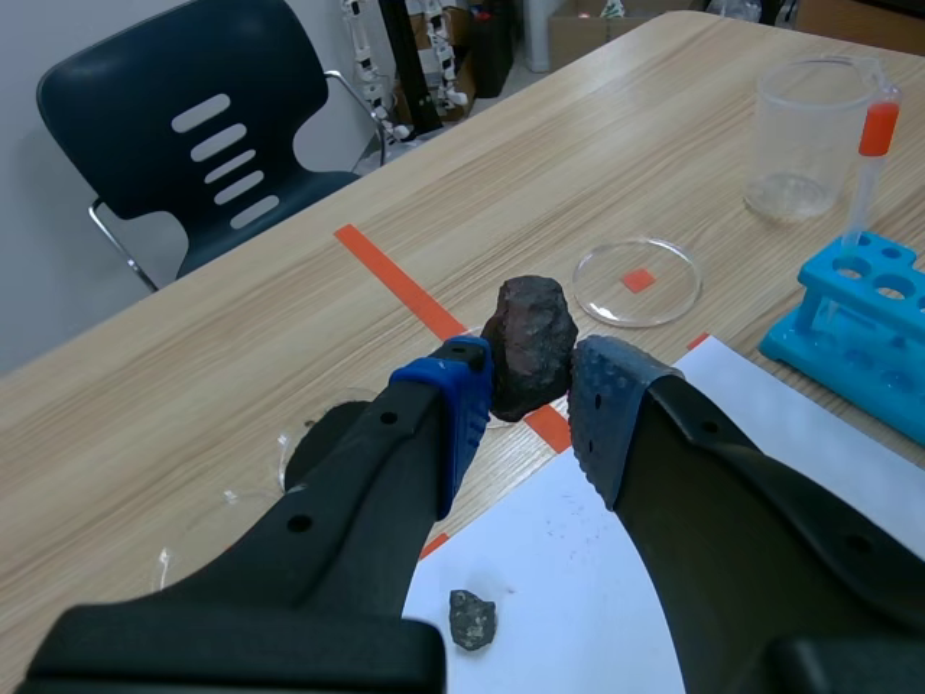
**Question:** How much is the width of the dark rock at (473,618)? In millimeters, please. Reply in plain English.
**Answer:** Edge to edge, the dark rock at (473,618) spans 23 millimetres.

